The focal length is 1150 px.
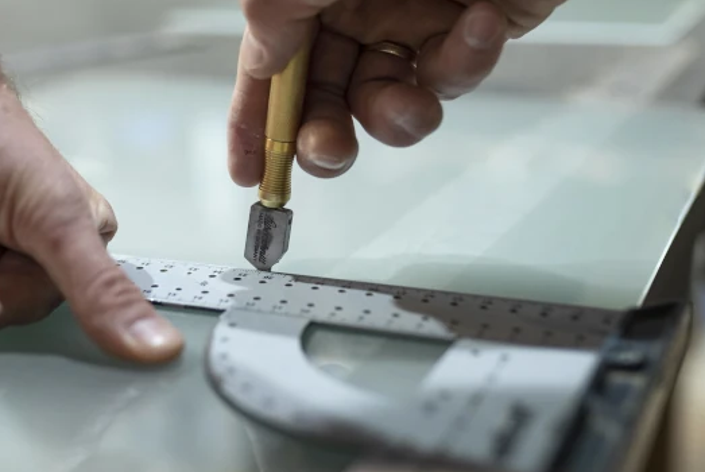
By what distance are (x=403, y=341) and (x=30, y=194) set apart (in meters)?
0.19

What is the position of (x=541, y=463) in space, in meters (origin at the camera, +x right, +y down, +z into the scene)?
(0.06, 0.08, 0.39)

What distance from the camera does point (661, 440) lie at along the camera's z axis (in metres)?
1.19

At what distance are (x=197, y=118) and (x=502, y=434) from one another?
618 mm

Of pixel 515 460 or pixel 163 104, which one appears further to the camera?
pixel 163 104

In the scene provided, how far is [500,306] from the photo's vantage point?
541mm

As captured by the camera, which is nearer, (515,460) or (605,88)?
(515,460)

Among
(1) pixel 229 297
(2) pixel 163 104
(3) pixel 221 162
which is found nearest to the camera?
(1) pixel 229 297

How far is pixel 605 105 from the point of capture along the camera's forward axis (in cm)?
98

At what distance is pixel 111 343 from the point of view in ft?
1.66

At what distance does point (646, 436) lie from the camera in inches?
18.4

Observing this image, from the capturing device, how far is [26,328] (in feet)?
1.77

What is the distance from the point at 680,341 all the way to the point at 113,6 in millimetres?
1175

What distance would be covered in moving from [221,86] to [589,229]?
1.54 feet

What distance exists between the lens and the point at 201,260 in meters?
0.64

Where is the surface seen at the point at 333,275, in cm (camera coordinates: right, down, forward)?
(-1, 2, 64)

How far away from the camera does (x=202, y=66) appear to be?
115cm

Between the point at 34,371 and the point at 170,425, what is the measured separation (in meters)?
0.08

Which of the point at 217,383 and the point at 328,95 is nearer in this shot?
the point at 217,383

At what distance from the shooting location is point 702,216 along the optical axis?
0.83 meters

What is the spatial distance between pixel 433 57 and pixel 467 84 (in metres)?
0.03

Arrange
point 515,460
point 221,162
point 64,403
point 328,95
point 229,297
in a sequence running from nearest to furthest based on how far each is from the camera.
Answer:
point 515,460, point 64,403, point 229,297, point 328,95, point 221,162

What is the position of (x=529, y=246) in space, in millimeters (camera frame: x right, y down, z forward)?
(102, 6, 681)
